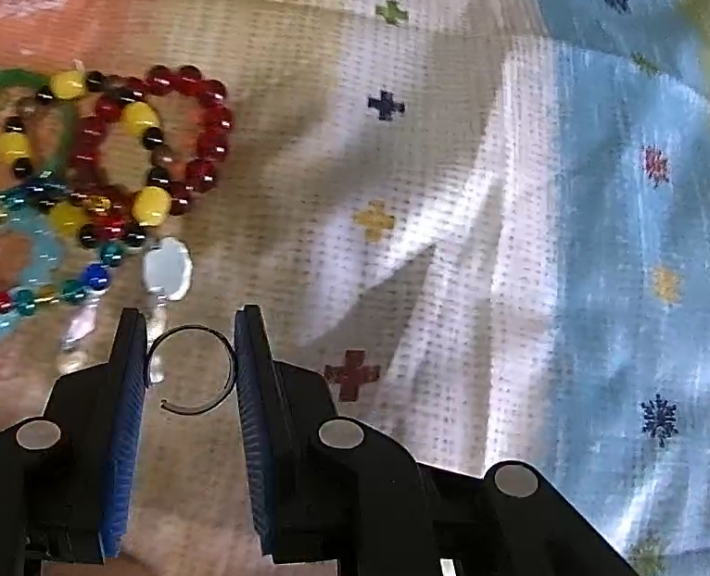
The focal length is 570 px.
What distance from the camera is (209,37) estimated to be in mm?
236

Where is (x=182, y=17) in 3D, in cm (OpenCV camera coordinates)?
(-7.8, -12.8, 23.9)

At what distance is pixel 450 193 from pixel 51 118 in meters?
0.173

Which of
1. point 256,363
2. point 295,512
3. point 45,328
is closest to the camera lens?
point 295,512

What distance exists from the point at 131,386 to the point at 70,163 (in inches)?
5.93

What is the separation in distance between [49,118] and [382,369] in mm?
173

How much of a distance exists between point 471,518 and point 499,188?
0.177m

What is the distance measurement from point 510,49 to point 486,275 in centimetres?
11.7

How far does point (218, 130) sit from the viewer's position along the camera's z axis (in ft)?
0.714

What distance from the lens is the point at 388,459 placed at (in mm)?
79

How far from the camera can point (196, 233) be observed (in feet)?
0.681

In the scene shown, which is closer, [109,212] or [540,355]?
[109,212]

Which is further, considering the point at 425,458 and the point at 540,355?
the point at 540,355

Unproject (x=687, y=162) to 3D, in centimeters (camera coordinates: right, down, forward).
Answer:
(17.9, -5.4, 25.9)

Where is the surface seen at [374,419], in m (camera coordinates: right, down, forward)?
(0.008, 0.045, 0.192)

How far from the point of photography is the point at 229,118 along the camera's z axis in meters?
0.220

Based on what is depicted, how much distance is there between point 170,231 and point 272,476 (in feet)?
0.492

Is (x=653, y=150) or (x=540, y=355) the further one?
(x=653, y=150)

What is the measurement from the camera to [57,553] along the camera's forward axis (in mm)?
63

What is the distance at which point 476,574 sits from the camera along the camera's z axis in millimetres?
70

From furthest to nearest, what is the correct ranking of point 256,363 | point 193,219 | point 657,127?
point 657,127 → point 193,219 → point 256,363

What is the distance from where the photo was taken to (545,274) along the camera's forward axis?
8.88 inches

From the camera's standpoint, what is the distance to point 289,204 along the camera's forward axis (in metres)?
0.215
